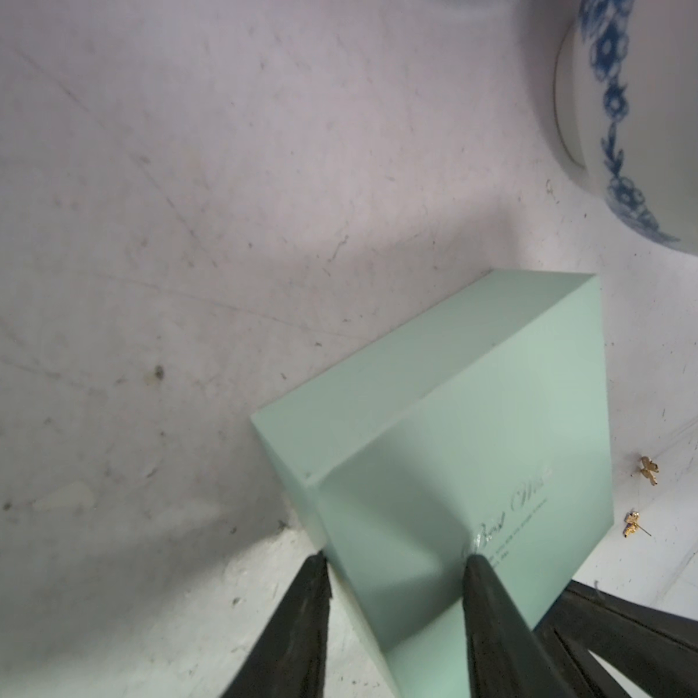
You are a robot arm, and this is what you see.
Query: Tell the distance of the fingers tips to the drawer-style jewelry box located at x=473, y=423. Roughly is fine.
Result: 0.04 m
